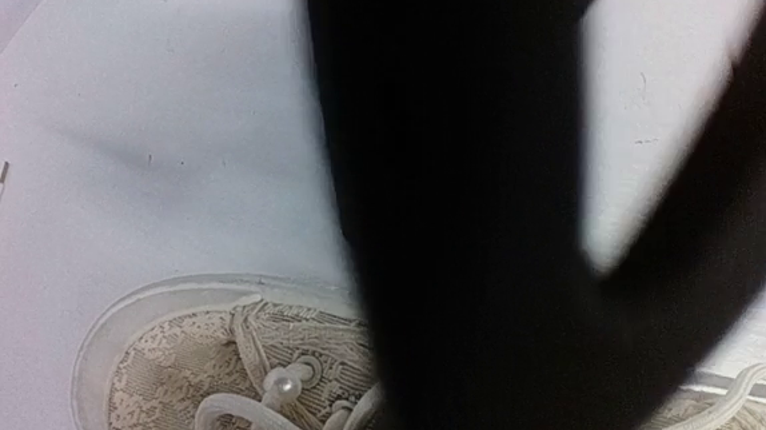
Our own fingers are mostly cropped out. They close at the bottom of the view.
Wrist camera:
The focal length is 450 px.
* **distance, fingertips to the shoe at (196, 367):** 7.1 cm
